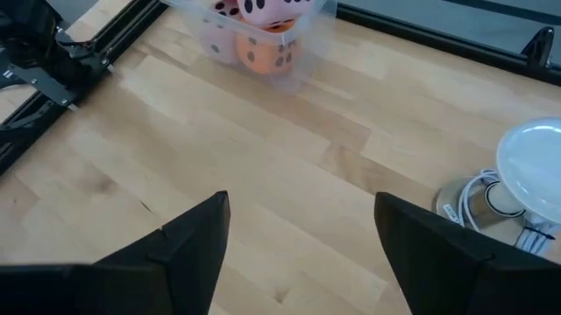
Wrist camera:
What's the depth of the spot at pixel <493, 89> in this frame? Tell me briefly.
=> The spot at pixel <493, 89> lies at roughly 17 inches from the camera.
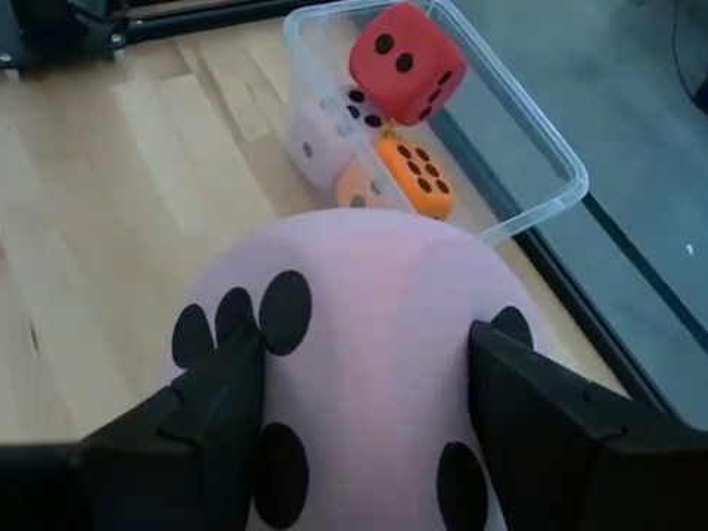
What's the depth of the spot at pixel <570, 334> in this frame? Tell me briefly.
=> The spot at pixel <570, 334> lies at roughly 21 inches from the camera.
